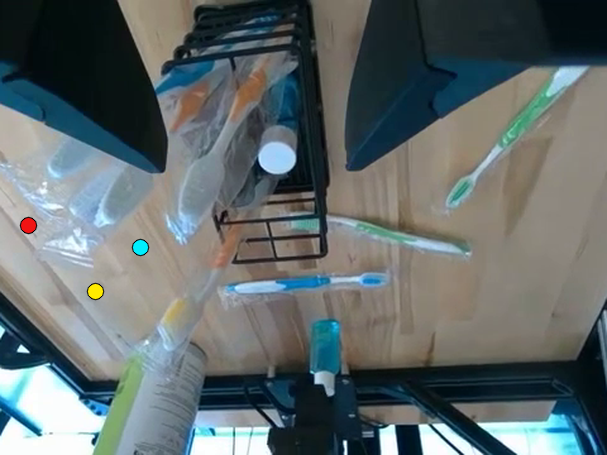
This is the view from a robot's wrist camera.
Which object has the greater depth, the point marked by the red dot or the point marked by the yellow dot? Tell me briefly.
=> the point marked by the yellow dot
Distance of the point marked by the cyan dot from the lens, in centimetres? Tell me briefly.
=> That's 44.2 cm.
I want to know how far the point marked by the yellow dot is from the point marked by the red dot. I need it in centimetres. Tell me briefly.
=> It's about 11.3 cm.
